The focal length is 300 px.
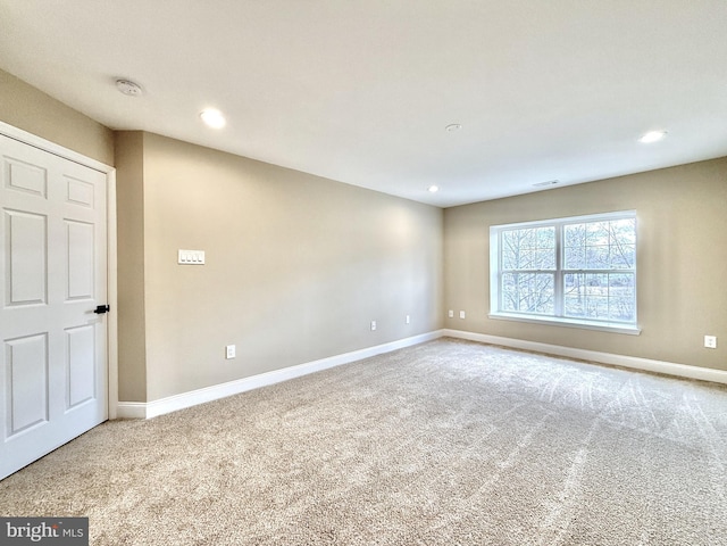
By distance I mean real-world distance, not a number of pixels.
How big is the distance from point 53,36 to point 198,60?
0.64m

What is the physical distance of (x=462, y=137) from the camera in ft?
8.58

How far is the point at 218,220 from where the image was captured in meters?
2.85

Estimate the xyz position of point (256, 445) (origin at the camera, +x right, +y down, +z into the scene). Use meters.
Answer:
(-0.73, 1.17, 2.05)

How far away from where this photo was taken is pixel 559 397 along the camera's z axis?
280cm

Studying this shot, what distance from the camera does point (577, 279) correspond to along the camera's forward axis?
13.8ft

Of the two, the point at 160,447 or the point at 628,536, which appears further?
the point at 160,447

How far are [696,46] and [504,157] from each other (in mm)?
1554

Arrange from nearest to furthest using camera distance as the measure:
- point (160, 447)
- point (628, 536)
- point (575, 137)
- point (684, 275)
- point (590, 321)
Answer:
point (628, 536), point (160, 447), point (575, 137), point (684, 275), point (590, 321)

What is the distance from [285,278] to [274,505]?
218cm

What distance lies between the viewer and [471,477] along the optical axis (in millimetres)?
1716

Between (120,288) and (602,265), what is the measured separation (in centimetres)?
534

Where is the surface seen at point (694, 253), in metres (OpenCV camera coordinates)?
(3.58, -0.21, 3.27)

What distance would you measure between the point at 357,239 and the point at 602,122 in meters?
2.68

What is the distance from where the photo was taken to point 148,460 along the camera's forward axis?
74.4 inches

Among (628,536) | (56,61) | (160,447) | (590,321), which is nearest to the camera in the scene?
(628,536)

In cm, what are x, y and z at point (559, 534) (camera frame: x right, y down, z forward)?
(86, 115, 134)

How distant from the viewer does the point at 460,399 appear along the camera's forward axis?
2.77 metres

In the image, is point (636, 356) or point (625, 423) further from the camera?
point (636, 356)

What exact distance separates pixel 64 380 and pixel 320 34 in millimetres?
2727

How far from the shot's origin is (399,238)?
4645mm

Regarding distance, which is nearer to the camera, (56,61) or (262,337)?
(56,61)

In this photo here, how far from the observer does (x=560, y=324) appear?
4.20m
